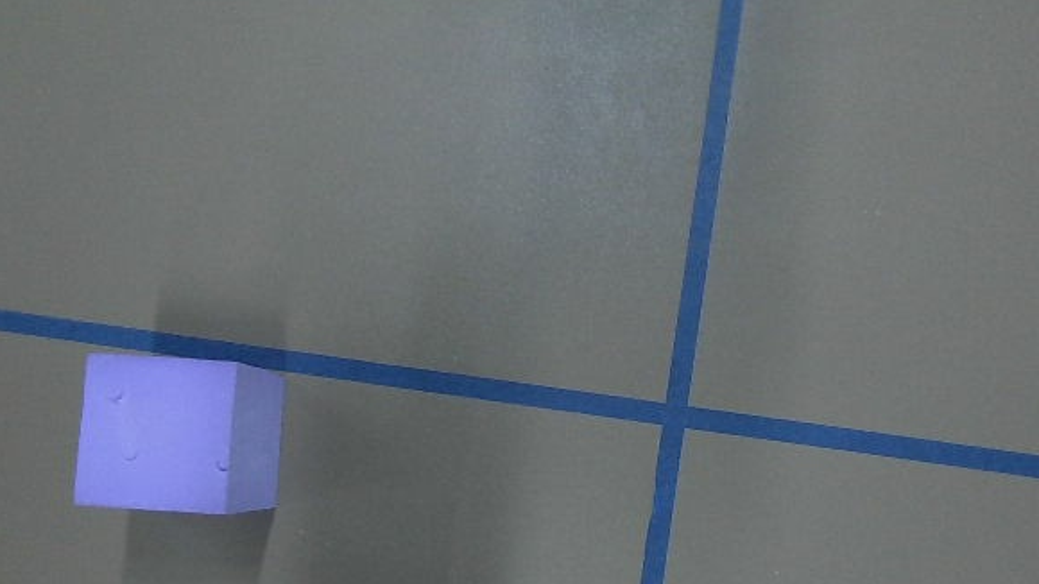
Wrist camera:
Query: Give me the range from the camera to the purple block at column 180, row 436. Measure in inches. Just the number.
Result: 12.8
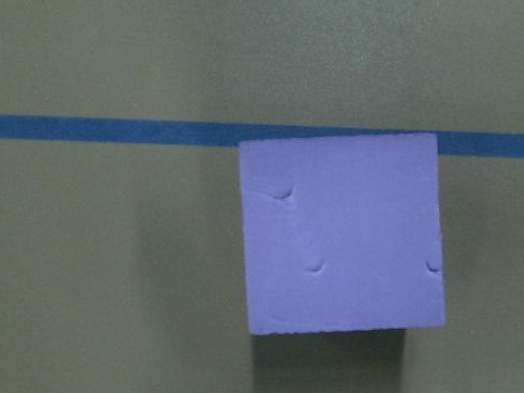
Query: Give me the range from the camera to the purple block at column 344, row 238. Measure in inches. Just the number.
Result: 5.9
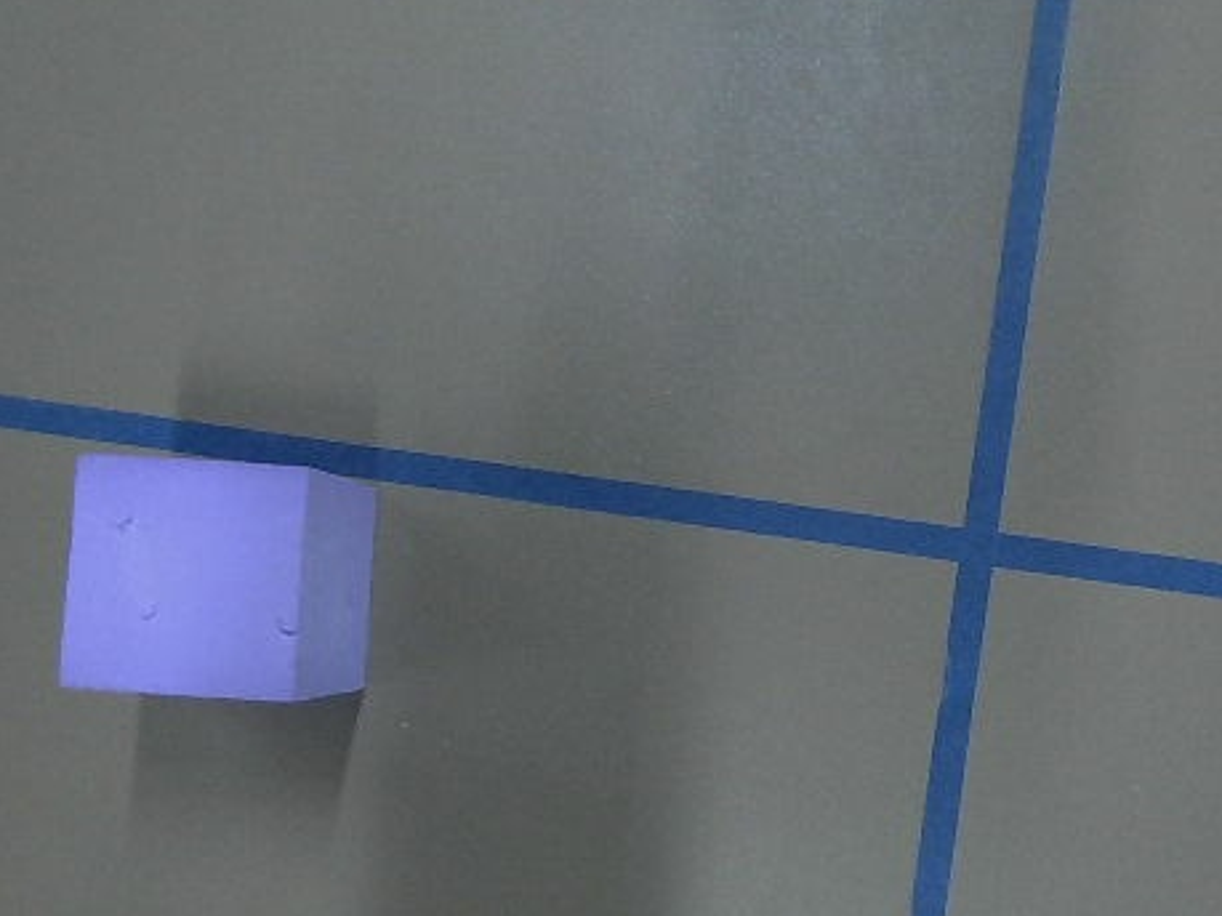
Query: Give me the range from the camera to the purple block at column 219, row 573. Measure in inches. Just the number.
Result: 12.3
